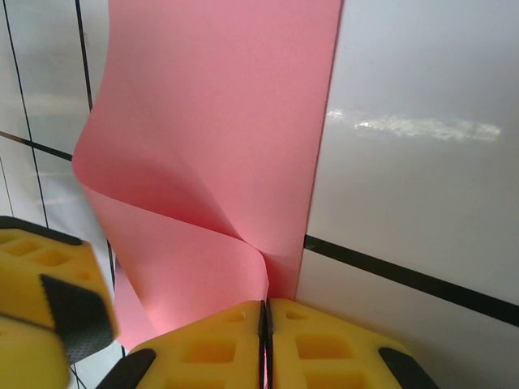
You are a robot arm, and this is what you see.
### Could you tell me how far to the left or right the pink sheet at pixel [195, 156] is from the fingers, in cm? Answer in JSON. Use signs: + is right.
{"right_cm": -2.2}

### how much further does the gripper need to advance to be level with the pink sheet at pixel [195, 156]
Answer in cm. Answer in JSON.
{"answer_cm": 3.0}

